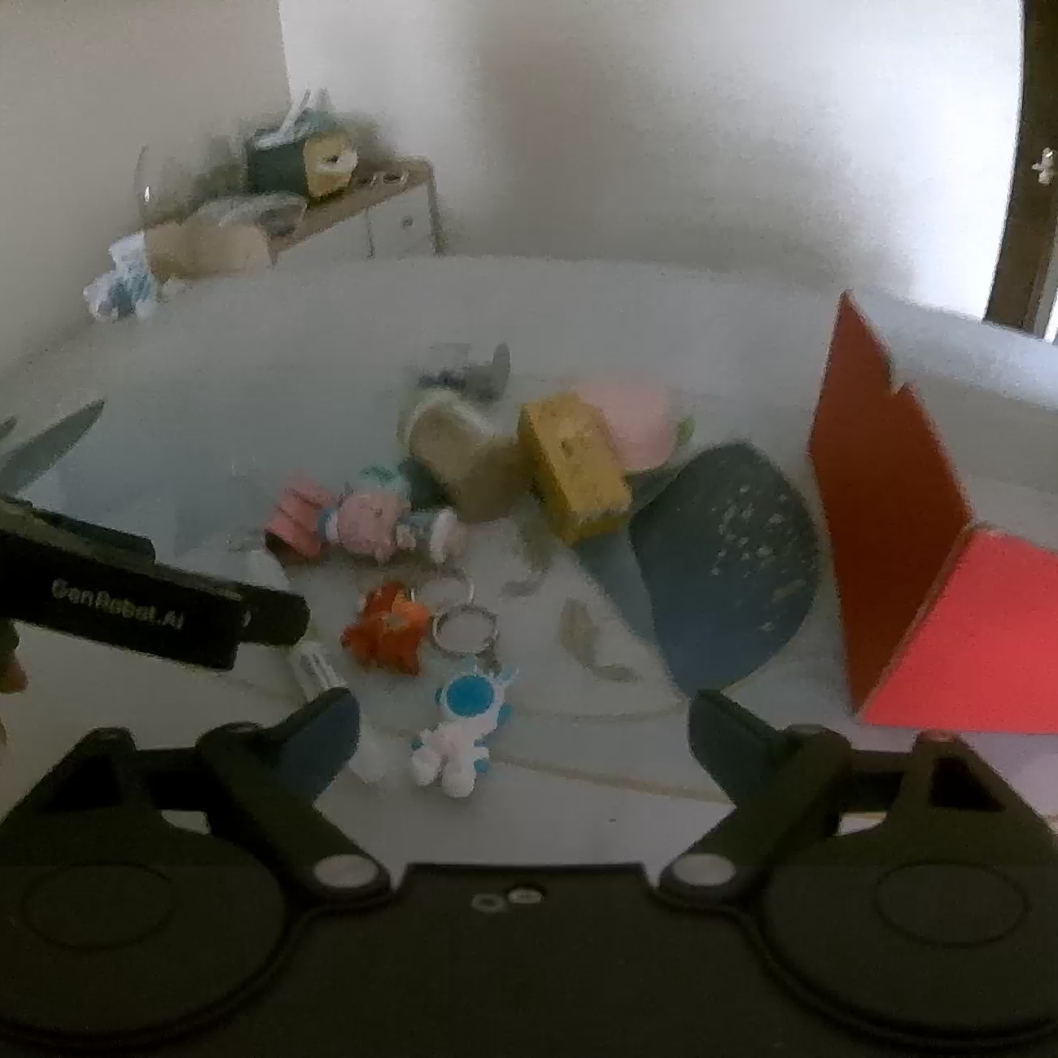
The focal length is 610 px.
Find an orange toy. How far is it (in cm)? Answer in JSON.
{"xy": [385, 627], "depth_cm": 24.3}
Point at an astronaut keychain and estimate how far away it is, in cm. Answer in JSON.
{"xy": [457, 723], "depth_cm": 21.0}
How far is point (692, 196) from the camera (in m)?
1.012
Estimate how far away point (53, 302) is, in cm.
73.6
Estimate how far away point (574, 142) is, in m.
0.994
